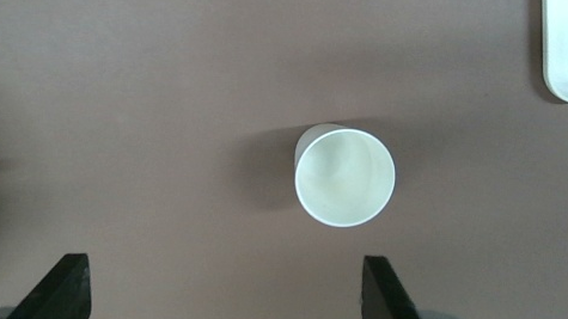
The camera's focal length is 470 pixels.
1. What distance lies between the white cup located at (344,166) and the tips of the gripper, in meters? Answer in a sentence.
Measured at the fingertips, my distance to the white cup located at (344,166) is 0.289 meters.
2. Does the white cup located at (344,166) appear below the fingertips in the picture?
No.
